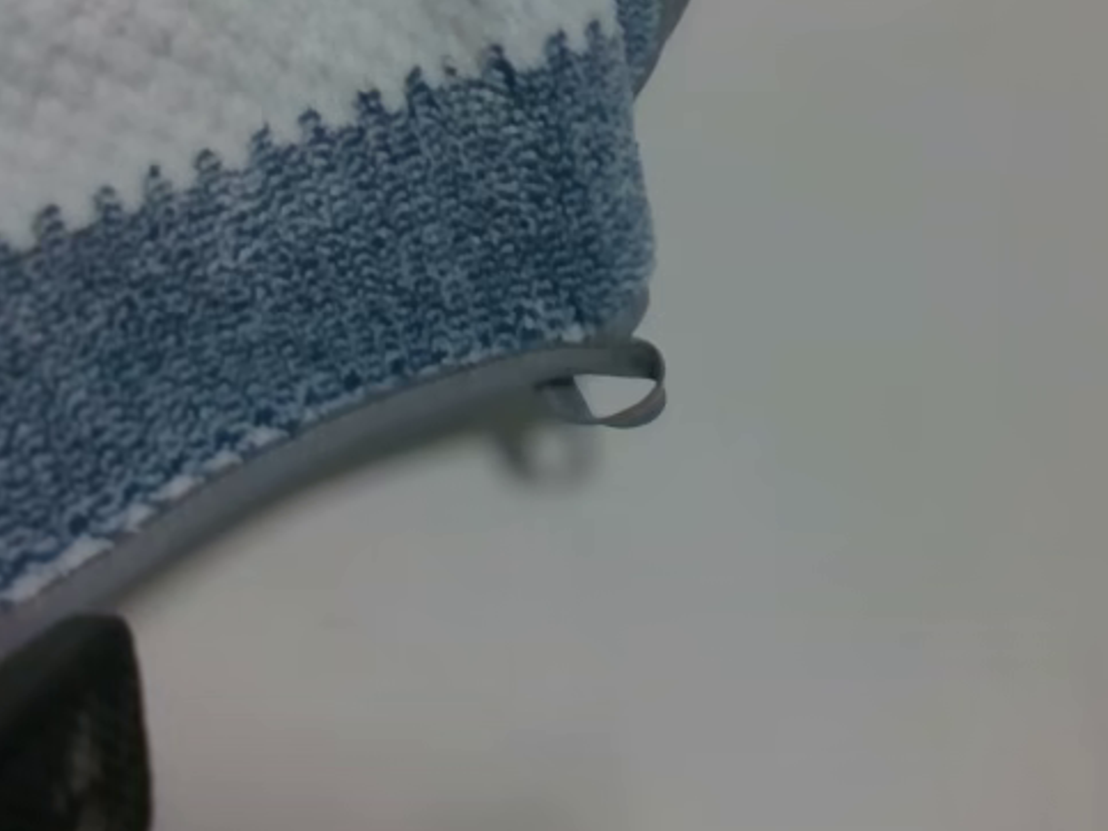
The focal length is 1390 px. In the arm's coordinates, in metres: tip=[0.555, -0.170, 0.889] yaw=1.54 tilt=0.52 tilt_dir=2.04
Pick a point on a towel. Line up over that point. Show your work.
Towel: at (269, 79)
Spot straight below the gripper: (297, 436)
Gap right in the image: about -0.003 m
Gap up in the image: about 0.055 m
Image right, in the arm's axes = (cos(yaw), sin(yaw)) = (cos(1.54), sin(1.54)) = (0.031, 1.000)
Image up, in the arm's axes = (-sin(yaw), cos(yaw)) = (-1.000, 0.031)
Move = gap right * image right + gap up * image up = -0.003 * (0.031, 1.000) + 0.055 * (-1.000, 0.031) = (-0.055, -0.001) m
Target = tip + move = (0.555, -0.170) + (-0.055, -0.001) = (0.500, -0.171) m
Length of the move = sqrt((-0.055)^2 + (-0.001)^2) = 0.055 m
Lined up before moving (within 0.02 m)? 0.055 >= 0.02, so no
